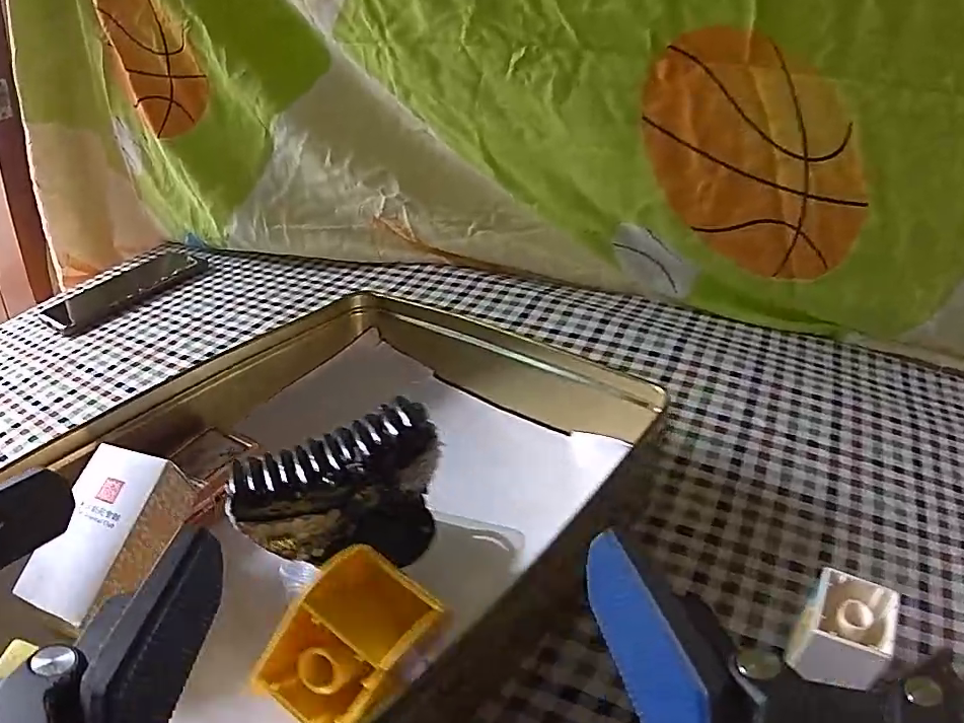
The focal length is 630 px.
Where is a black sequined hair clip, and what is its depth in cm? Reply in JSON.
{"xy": [330, 494], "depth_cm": 19.4}
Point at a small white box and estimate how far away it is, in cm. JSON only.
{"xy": [842, 640], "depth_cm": 14.4}
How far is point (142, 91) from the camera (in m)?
0.514
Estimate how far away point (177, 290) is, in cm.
52.9
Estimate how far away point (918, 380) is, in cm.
32.2
